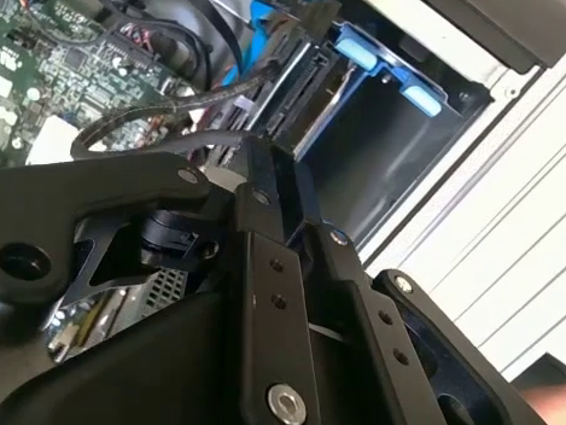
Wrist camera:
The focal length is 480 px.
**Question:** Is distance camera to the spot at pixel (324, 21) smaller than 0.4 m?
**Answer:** yes

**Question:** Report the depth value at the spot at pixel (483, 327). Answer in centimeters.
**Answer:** 42.6 cm

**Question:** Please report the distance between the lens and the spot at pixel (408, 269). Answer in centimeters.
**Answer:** 40.1 cm

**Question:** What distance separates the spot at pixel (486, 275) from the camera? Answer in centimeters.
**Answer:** 40.1 cm

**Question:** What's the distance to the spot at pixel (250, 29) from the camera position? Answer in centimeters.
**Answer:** 23.6 cm

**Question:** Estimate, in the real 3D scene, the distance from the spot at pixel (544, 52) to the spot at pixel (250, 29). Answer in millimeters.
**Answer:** 132 mm

